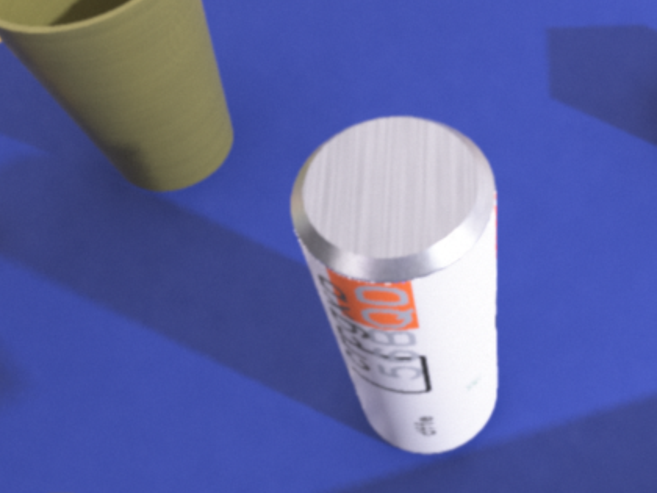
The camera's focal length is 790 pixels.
The image puts the can near <407, 273> at a depth of 7 inches.
The estimated depth of the cup near <121, 55> from the camera is 12 inches.
Of the spot at <78, 470> and the spot at <302, 188>, the one sitting further away is the spot at <78, 470>.
